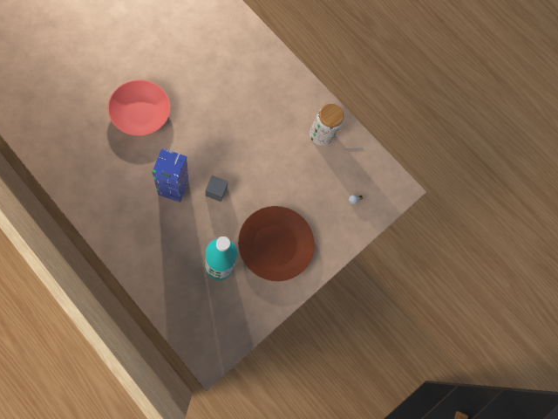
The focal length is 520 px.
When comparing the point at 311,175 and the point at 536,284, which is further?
the point at 536,284

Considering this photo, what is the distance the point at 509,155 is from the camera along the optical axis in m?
2.725

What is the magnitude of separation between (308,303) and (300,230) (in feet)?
3.174

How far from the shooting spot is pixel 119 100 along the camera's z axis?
4.911 feet

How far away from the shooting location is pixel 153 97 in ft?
4.995

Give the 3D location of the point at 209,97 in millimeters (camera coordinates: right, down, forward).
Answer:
(-210, -339, 1560)

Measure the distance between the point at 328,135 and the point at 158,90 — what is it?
51.6 centimetres

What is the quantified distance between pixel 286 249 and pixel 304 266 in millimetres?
72

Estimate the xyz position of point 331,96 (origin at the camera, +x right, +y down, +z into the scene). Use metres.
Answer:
(0.163, -0.350, 1.619)

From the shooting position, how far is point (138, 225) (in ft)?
4.656

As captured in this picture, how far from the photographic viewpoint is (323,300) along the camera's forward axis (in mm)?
2376

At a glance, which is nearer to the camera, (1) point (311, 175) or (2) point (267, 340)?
(1) point (311, 175)

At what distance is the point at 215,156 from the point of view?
1509 mm

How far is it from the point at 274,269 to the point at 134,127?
576 mm

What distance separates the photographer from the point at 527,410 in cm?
168.5

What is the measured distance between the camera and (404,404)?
2.286 metres
